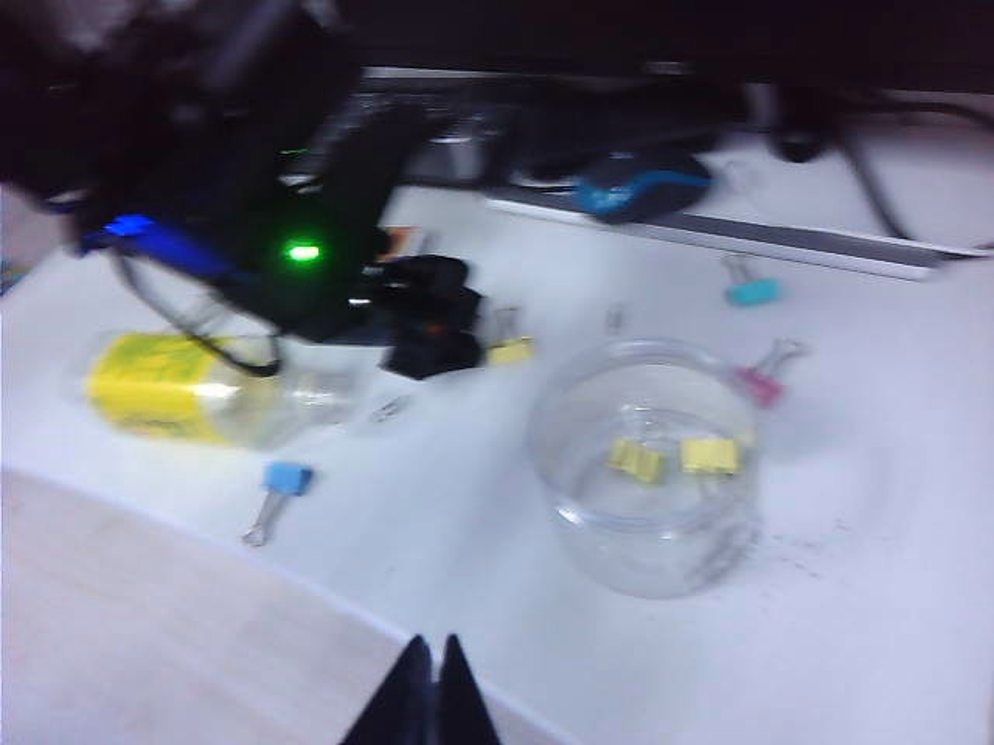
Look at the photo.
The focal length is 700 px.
Determine the left-right offset of the blue mouse from the fingertips. Use centimeters.
7.9 cm right
How far ahead, along the approach direction, is the blue mouse from the gripper fingers, in centimeters?
39.0 cm
